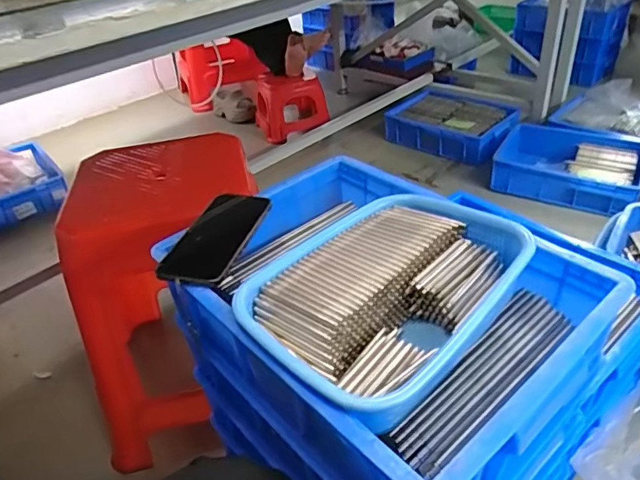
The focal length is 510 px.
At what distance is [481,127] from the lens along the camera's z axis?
5.702 ft

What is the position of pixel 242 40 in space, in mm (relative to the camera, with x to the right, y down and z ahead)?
(-320, -832, 2104)

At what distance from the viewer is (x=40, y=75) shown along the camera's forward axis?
22.16 inches

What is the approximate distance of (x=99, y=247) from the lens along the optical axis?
0.69m

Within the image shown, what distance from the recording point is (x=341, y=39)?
2300 millimetres

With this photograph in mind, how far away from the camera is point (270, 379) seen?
517 mm

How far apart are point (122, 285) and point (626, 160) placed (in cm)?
142.5

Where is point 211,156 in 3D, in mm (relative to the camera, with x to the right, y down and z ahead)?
(-190, -147, 890)

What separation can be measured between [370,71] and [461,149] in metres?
0.73

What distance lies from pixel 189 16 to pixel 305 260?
0.31 metres

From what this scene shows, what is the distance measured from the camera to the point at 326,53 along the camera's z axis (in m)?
2.54

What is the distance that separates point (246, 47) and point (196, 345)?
72.47 inches

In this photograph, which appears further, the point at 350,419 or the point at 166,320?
the point at 166,320

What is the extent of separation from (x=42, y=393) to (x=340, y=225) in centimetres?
85.6

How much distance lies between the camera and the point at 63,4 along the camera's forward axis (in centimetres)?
61.9

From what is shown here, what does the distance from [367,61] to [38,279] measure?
63.10 inches

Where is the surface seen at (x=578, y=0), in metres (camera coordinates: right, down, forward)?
(0.881, -0.816, 1.721)

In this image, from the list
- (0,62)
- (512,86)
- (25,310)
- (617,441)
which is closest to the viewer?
(0,62)

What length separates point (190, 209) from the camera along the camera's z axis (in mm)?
704

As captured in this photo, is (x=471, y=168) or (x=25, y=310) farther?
(x=471, y=168)

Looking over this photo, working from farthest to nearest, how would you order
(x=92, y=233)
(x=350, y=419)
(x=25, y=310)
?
(x=25, y=310) → (x=92, y=233) → (x=350, y=419)

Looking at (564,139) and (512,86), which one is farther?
(512,86)

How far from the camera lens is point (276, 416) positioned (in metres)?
0.51
